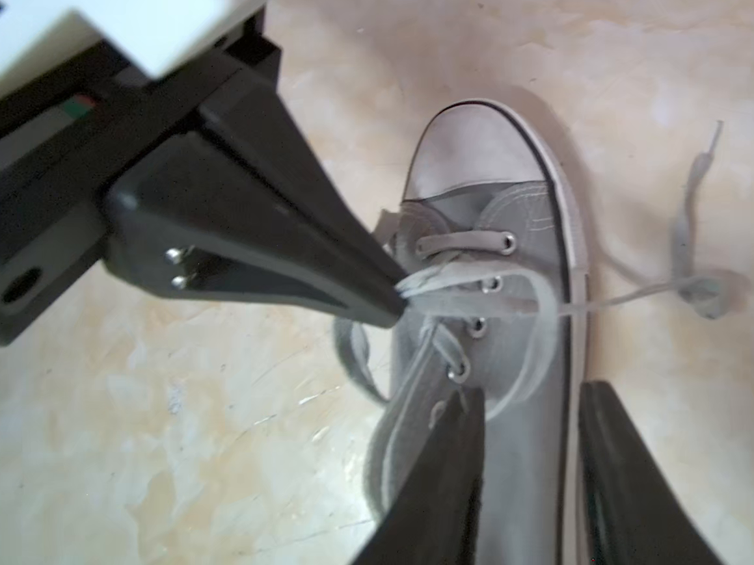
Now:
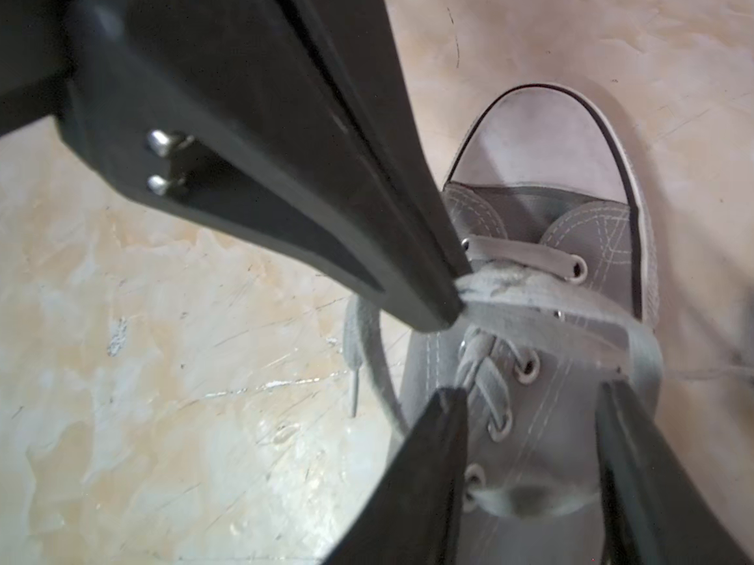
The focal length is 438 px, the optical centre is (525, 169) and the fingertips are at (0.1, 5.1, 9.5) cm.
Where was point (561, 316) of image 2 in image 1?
[481, 287]
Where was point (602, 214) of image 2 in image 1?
[522, 194]
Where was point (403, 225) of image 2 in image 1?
[344, 260]
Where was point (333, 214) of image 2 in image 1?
[295, 267]
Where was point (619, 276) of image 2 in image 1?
[543, 239]
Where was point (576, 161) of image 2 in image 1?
[495, 158]
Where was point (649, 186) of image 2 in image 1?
[569, 160]
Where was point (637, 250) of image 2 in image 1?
[557, 215]
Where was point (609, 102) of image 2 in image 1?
[530, 99]
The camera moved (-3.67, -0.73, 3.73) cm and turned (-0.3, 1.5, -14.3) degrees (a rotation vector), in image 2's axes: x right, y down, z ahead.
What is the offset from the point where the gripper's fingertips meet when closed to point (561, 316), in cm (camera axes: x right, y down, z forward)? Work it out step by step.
Same point in image 1: (481, 287)
Lens distortion: small
Corrected for the turn = (481, 287) rotated by (0.3, -1.5, 14.3) degrees = (442, 269)
Parallax in x = 442 - 561 = -119 px
Pixels from centre = 442 - 525 = -83 px
Depth = (focal length * move right - pixels from centre * move ahead) / parallax = (438 * (-3.67) - (-83) * 3.73) / (-119) = (-1607.46 - (-309.59)) / (-119) = -1297.87 / (-119) = 10.9 cm
Right of the camera ≈ 0.9 cm
Down from the camera ≈ 3.4 cm
From the fingertips = (right, down, depth) - fingertips = (0.9, 3.4, 10.9) - (0.1, 5.1, 9.5) = (0.8, -1.7, 1.4) cm
Between the fingers? no
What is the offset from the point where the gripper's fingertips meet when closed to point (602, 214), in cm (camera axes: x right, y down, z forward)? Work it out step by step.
Same point in image 1: (522, 194)
Lens distortion: small
Corrected for the turn = (522, 194) rotated by (0.3, -1.5, 14.3) degrees = (505, 189)
Parallax in x = 505 - 602 = -97 px
Pixels from centre = 505 - 525 = -20 px
Depth = (focal length * move right - pixels from centre * move ahead) / parallax = (438 * (-3.67) - (-20) * 3.73) / (-97) = (-1607.46 - (-74.6)) / (-97) = -1532.86 / (-97) = 15.8 cm
Right of the camera = (x - centre x) * depth / focal length = (602 - 525) * 15.8 / 438 = 2.8 cm
Down from the camera = (y - centre y) * depth / focal length = (214 - 169) * 15.8 / 438 = 1.6 cm
From the fingertips = (right, down, depth) - fingertips = (2.8, 1.6, 15.8) - (0.1, 5.1, 9.5) = (2.7, -3.5, 6.3) cm
Between the fingers? no
